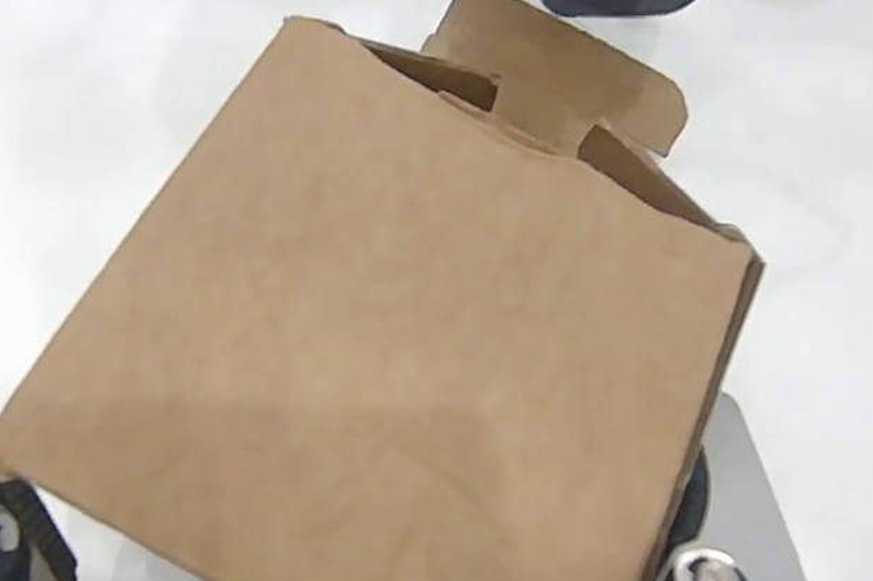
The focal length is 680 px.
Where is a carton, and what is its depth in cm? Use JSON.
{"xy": [407, 286], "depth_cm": 9.3}
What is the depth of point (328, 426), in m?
0.085
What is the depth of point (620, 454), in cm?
9.0
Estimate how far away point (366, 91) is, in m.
0.104
